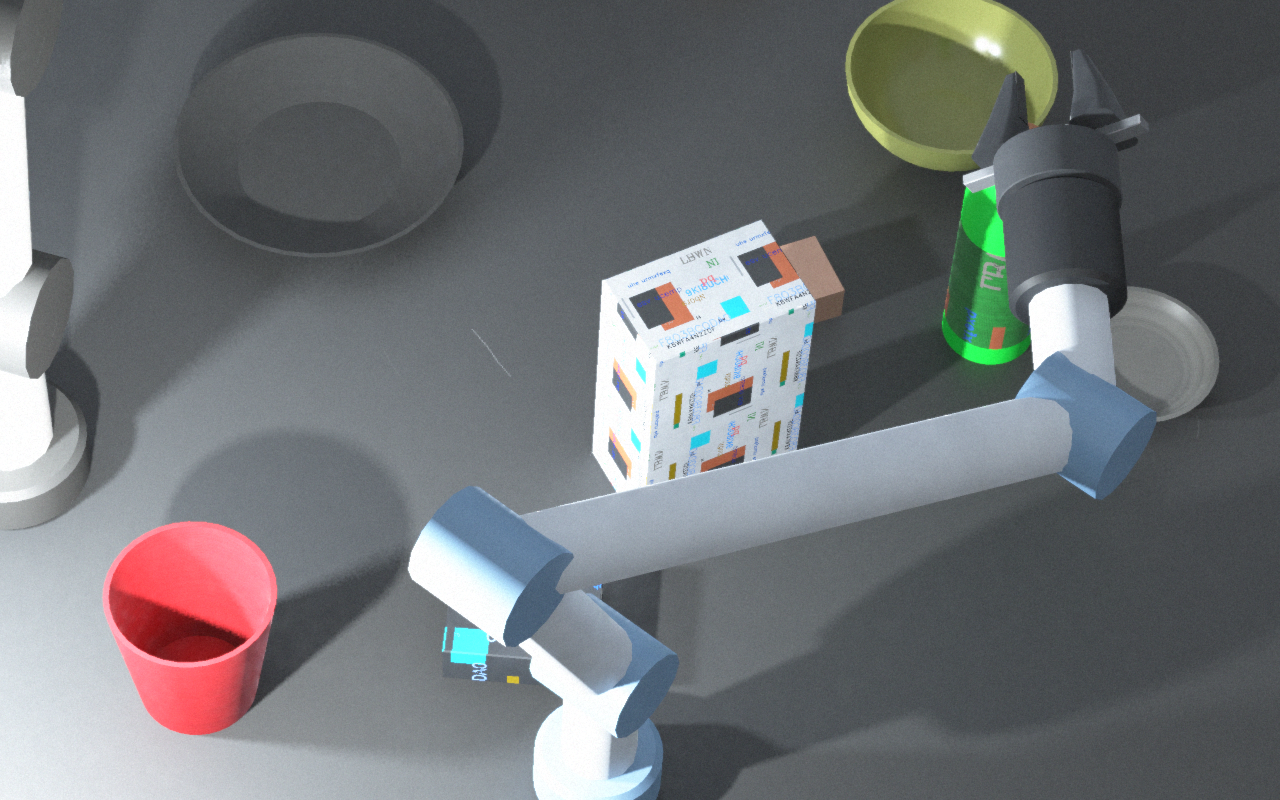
Query: What's the distance to the spot at x=1140, y=366 from the camera position? (in m)
Result: 2.25
Query: Where along the depth axis is the spot at x=946, y=335, counting from the camera? (in m)
Result: 2.26
Query: Say how far the bowl at x=943, y=75 is from the cup at x=191, y=620. (in m)
Result: 0.60
